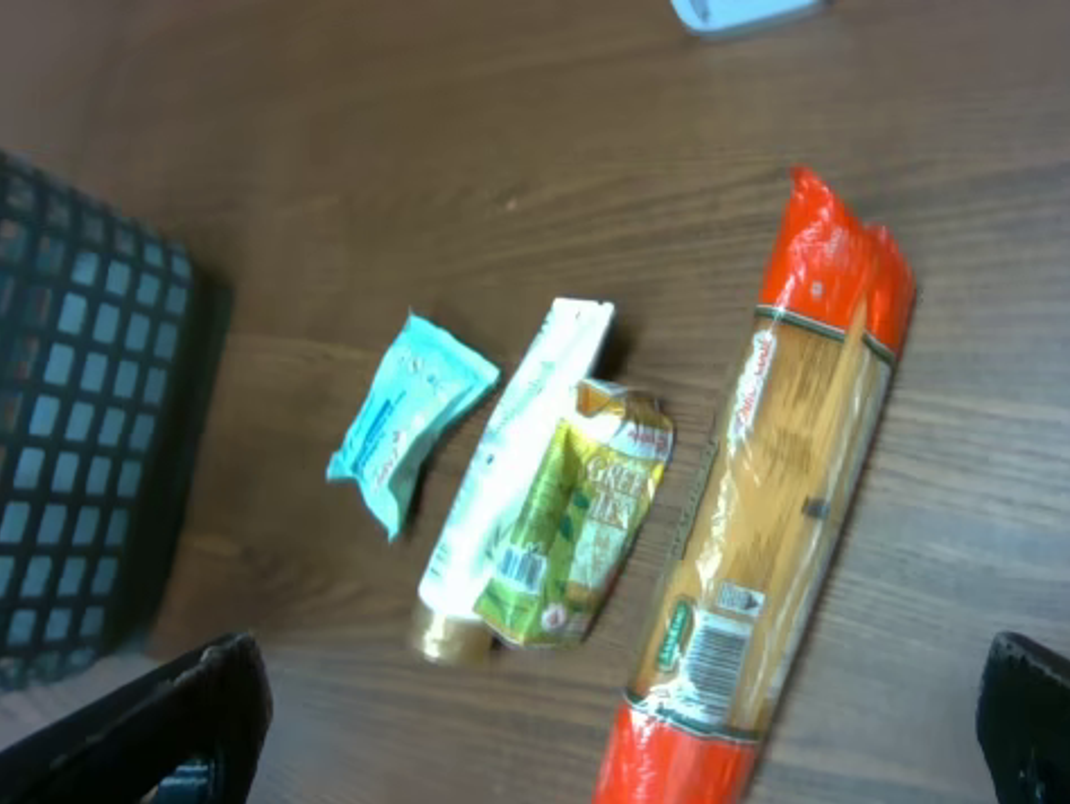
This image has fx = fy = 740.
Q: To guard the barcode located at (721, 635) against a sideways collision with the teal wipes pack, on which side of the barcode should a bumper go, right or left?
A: Left.
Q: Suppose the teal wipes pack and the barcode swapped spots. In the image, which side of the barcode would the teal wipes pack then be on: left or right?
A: Right.
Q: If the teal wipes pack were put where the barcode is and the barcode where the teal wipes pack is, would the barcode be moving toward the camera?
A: No.
